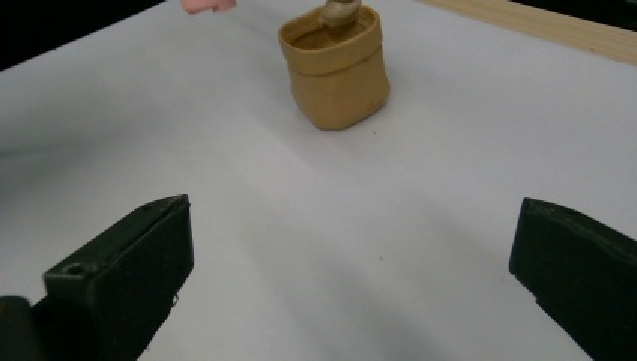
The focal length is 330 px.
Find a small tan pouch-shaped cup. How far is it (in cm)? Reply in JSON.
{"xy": [332, 56], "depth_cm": 22.6}
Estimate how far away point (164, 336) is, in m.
0.200
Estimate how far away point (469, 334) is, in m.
0.173
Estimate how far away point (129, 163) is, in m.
0.301
